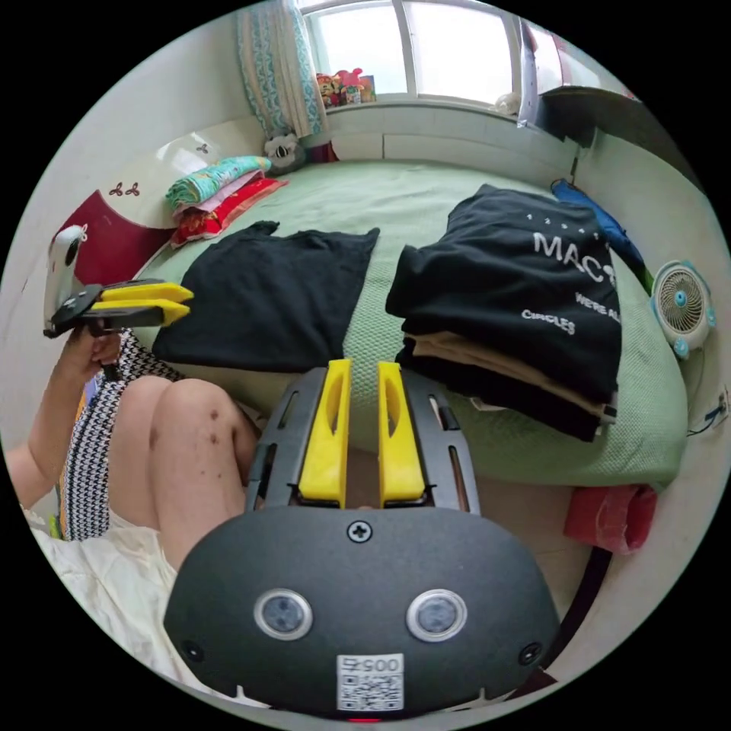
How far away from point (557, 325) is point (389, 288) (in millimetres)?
272

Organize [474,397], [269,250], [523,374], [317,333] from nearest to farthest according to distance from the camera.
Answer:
[523,374]
[474,397]
[317,333]
[269,250]

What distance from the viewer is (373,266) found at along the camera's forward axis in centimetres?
39.8

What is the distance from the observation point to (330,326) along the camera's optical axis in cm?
33.3

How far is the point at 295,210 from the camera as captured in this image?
628mm

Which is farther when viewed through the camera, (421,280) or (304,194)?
(304,194)

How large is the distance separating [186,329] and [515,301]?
62.8 cm

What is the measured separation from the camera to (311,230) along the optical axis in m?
0.495

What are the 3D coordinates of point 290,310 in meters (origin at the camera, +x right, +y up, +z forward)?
(-0.142, 0.108, 0.362)

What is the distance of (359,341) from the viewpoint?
314 mm

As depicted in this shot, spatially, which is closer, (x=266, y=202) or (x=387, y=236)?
(x=387, y=236)

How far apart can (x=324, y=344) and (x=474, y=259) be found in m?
0.233

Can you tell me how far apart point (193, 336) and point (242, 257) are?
0.247 m

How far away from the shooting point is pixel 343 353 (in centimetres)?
30.9

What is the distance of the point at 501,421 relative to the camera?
0.239 m

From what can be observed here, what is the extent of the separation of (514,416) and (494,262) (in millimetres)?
190

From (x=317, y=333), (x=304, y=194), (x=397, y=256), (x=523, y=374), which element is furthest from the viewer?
(x=304, y=194)

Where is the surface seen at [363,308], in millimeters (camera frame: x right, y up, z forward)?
(-9, 104, 349)

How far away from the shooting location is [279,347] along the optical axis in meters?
0.328

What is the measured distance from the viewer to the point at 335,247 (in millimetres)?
442

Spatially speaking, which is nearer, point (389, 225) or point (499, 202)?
point (499, 202)

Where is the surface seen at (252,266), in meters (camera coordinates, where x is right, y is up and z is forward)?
(-0.288, 0.255, 0.445)

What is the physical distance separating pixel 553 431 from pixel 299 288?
0.490 metres
